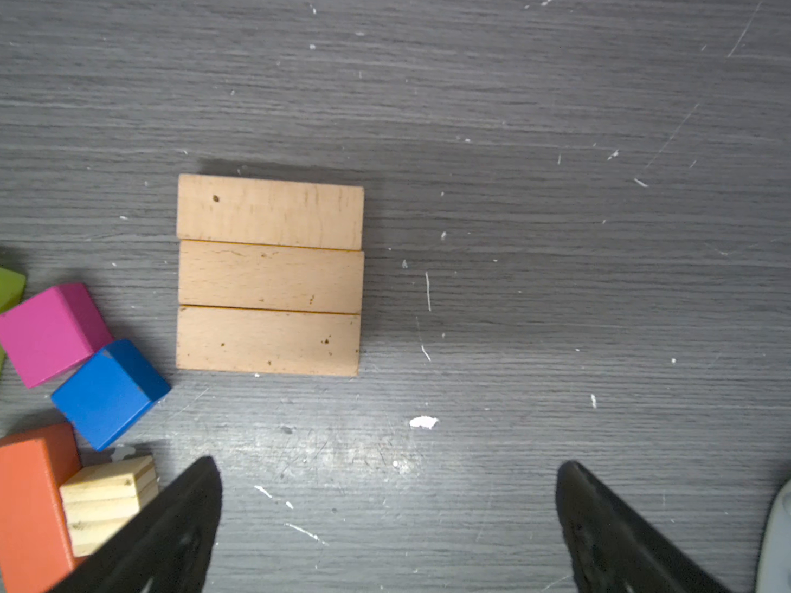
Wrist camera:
Q: fingertips to the orange block at (22,467) under 3 inches? (yes/no)
A: No
Q: Determine whether the dark blue cube at (113,391) is within 6 inches of the end-effector fingertips. (yes/no)
A: Yes
